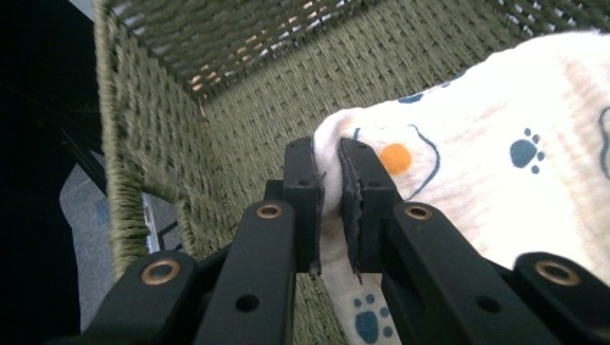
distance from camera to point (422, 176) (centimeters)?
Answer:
It's about 12.9 centimeters away.
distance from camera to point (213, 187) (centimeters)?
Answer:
It's about 24.0 centimeters away.
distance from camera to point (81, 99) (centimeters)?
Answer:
It's about 98.7 centimeters away.
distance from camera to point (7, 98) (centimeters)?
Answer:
It's about 83.4 centimeters away.
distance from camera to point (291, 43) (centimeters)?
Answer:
It's about 28.8 centimeters away.
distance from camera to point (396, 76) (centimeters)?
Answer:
It's about 24.0 centimeters away.
